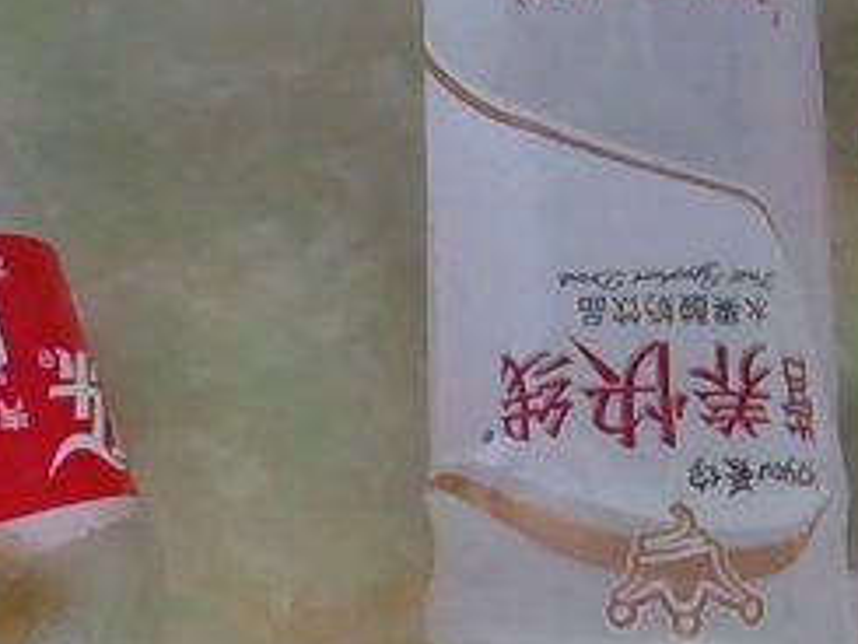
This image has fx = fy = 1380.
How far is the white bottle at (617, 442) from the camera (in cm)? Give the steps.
Real size: about 6.0 cm
Endpoints: (433, 445), (836, 440)
Size in the image = sqrt((836 - 433)^2 + (445 - 440)^2) = 403 px
Depth = focal length * real size / size in the image = 1380 * 6.0 / 403 = 20.5 cm
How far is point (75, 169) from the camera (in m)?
0.271
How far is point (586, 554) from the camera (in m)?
0.193
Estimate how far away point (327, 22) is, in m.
0.277
